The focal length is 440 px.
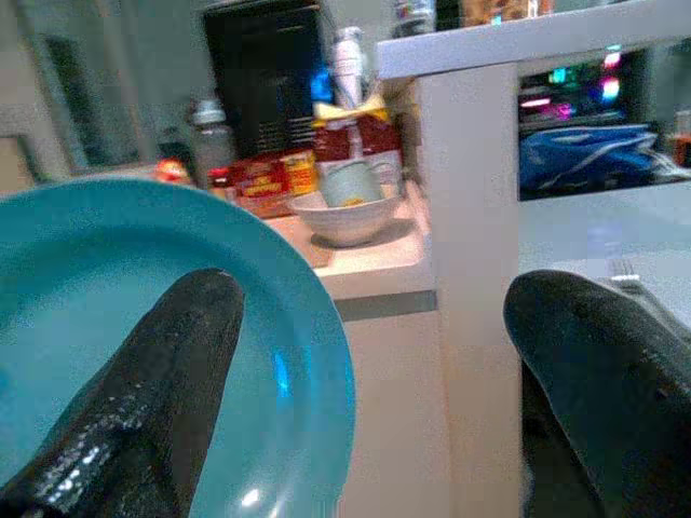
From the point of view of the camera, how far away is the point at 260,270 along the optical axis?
0.723 ft

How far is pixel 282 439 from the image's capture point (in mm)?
222

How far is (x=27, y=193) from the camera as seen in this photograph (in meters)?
0.18

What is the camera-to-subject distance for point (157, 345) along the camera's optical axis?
6.6cm

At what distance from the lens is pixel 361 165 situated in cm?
55.9

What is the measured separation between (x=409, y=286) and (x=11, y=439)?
38.0cm

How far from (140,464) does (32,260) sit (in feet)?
0.57

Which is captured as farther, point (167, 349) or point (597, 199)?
point (597, 199)

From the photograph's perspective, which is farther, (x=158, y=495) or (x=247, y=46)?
(x=247, y=46)

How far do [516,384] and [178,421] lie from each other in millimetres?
519

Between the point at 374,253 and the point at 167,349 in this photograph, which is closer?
the point at 167,349

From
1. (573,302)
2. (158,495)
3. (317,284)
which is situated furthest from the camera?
(317,284)

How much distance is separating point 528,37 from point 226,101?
0.65 m

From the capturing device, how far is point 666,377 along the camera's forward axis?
62 mm

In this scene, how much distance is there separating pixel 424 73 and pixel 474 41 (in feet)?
0.18

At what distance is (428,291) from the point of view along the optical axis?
1.614ft

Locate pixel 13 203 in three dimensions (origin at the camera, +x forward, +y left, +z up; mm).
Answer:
(180, 138, 21)

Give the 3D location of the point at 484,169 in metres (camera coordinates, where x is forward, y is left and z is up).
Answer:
(0.438, -0.139, 0.085)

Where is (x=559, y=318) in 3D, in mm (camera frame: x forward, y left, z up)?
(84, -41, -13)

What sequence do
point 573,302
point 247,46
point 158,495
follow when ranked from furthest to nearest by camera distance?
point 247,46 → point 573,302 → point 158,495

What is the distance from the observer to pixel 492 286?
0.48 m

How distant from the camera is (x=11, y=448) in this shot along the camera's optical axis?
172mm

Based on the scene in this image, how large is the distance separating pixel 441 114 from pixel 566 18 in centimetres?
14.4
